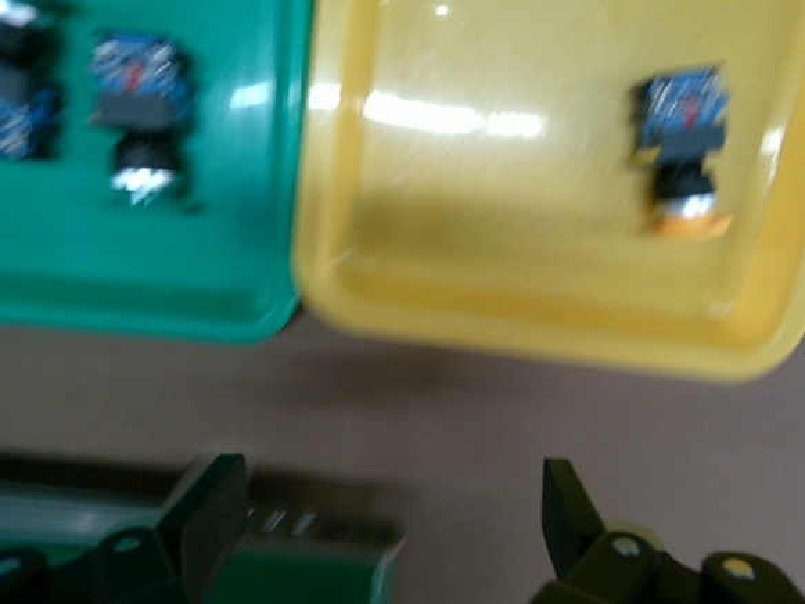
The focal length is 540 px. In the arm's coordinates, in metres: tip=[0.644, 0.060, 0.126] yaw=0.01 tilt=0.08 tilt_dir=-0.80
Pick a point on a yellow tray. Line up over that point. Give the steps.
Yellow tray: pixel (475, 211)
Going straight down, the gripper lands at: (398, 345)
Offset right in the picture ≈ 0.043 m
Offset up in the picture ≈ 0.074 m
Picture right, in the arm's axes = (cos(yaw), sin(yaw)) = (cos(0.01), sin(0.01)) = (1.000, 0.010)
Picture up, in the arm's axes = (-sin(yaw), cos(yaw)) = (-0.010, 1.000)
Move = offset right · picture right + offset up · picture up = 0.043 · (1.000, 0.010) + 0.074 · (-0.010, 1.000) = (0.042, 0.074) m
Goal = tip + move = (0.644, 0.060) + (0.042, 0.074) = (0.686, 0.134) m
Length of the move = √(0.042² + 0.074²) = 0.085 m
Lined up before moving (within 0.02 m)? 0.085 ≥ 0.02, so no
